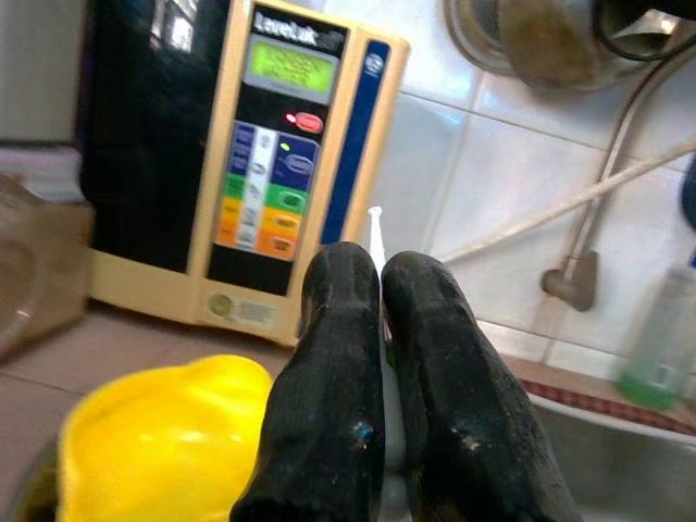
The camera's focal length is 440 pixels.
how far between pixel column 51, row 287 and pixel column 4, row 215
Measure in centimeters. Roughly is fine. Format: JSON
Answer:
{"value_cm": 7}
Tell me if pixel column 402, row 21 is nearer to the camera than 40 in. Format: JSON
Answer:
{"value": true}
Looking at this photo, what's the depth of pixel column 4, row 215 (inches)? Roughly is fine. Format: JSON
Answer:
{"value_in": 10}
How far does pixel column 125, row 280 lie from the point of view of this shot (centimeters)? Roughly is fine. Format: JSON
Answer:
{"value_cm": 36}
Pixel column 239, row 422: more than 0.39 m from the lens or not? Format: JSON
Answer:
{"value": false}
